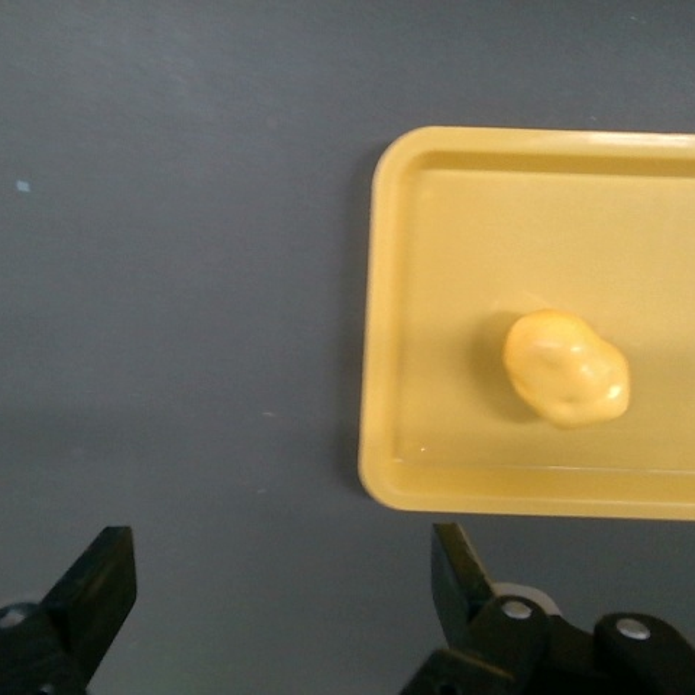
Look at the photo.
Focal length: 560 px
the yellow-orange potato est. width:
0.06 m
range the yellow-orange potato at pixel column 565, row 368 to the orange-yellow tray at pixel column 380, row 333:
0.12 m
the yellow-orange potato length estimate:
0.09 m
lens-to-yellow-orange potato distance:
0.35 m
